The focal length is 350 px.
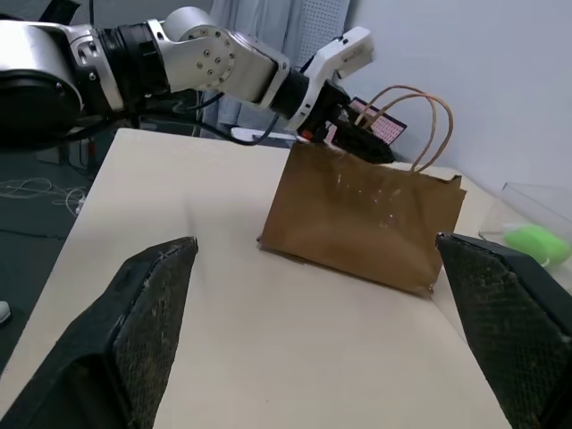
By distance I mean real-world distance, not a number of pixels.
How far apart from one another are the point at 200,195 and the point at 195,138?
227 millimetres

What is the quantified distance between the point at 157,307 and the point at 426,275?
0.360 metres

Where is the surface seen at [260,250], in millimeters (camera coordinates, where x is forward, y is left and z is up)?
(399, 25, -42)

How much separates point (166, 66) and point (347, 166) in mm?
204

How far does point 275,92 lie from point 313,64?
4.5cm

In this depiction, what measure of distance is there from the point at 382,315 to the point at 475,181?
597 mm

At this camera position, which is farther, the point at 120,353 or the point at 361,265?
the point at 361,265

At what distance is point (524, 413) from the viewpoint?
0.066 metres

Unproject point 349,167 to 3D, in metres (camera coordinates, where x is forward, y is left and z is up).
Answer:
(0.383, -0.072, 0.050)

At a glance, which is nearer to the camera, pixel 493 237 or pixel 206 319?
pixel 206 319

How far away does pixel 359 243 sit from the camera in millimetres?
383

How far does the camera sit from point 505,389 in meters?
0.071

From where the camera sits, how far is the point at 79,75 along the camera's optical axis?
25.5 centimetres

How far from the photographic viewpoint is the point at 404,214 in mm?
381

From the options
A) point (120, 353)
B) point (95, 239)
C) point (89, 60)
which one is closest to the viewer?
point (120, 353)

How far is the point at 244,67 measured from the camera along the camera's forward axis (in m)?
0.307

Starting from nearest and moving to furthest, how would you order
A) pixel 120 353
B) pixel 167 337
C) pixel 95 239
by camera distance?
pixel 120 353 < pixel 167 337 < pixel 95 239

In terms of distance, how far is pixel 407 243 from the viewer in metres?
0.381

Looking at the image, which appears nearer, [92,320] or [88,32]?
[92,320]

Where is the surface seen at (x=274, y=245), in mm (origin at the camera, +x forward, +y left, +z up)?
(394, 9, -36)

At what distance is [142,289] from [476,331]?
0.246 ft

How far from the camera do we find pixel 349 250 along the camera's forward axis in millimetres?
385

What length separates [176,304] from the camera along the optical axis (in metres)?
0.085
